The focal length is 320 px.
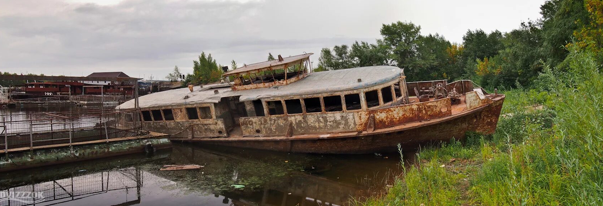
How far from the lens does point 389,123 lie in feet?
33.3

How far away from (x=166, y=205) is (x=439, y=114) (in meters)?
8.14

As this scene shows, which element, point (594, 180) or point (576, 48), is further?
point (576, 48)

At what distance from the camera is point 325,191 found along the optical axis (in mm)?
8119

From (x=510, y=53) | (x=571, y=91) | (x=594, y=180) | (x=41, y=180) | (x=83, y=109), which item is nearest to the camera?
(x=594, y=180)

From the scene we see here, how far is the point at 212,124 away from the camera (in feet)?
43.3

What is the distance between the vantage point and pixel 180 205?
763 cm

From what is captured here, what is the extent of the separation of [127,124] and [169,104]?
3.94 meters

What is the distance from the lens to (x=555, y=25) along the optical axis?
56.3 feet

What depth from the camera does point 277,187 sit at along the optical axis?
28.1 feet

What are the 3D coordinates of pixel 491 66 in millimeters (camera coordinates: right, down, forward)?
(17231, -3353, 29099)

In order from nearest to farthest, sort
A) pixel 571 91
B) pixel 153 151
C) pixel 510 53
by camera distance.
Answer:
1. pixel 571 91
2. pixel 153 151
3. pixel 510 53

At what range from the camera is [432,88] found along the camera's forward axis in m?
13.3

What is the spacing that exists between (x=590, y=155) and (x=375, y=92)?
8998mm

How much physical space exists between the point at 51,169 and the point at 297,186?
8562 mm

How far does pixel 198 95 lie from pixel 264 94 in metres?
3.90

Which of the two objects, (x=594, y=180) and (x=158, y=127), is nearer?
(x=594, y=180)

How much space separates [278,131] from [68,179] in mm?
6708

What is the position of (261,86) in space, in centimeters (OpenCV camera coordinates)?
(-164, -68, 1326)

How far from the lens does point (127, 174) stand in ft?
33.9

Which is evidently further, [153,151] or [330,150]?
[153,151]

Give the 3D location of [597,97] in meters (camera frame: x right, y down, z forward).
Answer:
(4.61, -0.08, 5.00)

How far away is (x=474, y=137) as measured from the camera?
33.3ft
